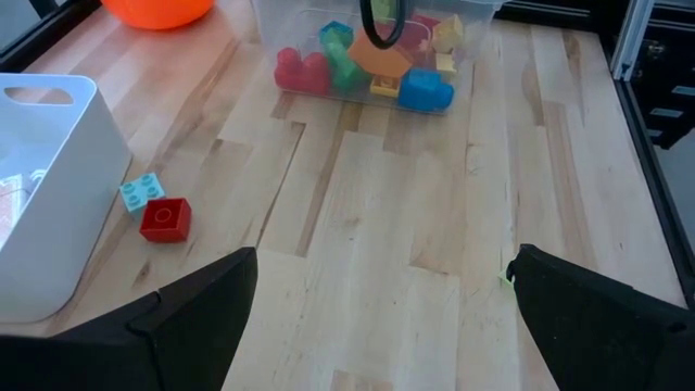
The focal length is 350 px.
Q1. How far ahead of the fingertips is the light blue brick at (141, 190), measured along the gripper's pointing direction, in centimeters?
A1. Around 19.8 centimetres

Q2. How far must I translate sideways so my jaws align with the light blue brick at (141, 190), in centimeters?
A2. 19.7 centimetres to the left

